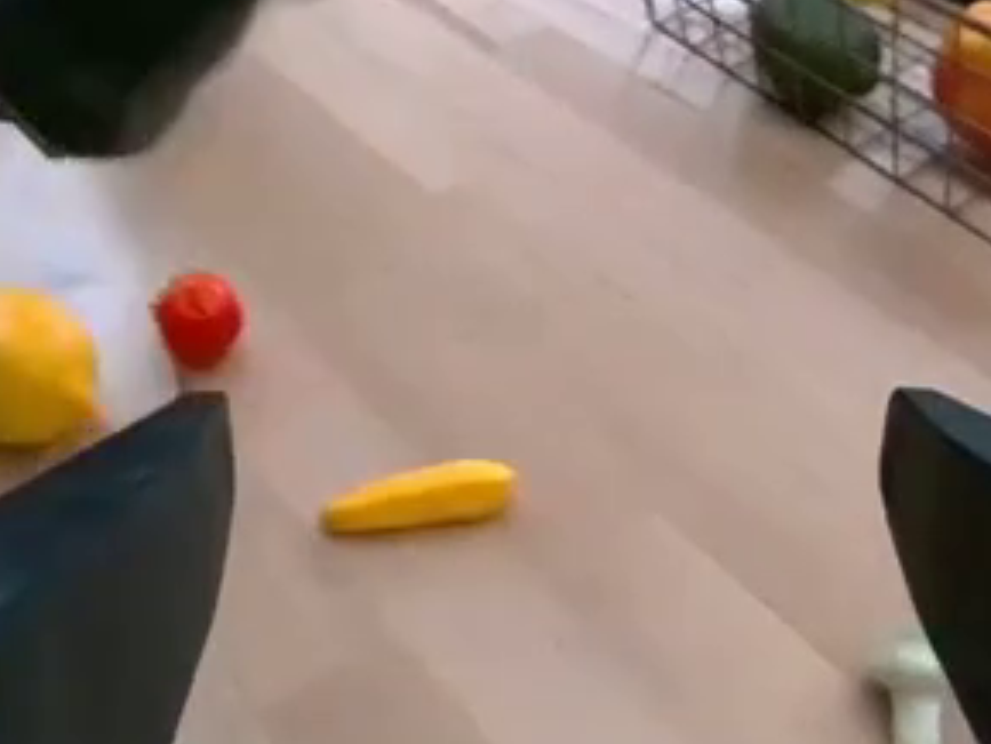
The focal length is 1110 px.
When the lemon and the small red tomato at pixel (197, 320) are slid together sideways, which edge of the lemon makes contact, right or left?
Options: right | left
right
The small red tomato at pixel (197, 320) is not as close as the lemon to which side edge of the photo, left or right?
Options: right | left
left
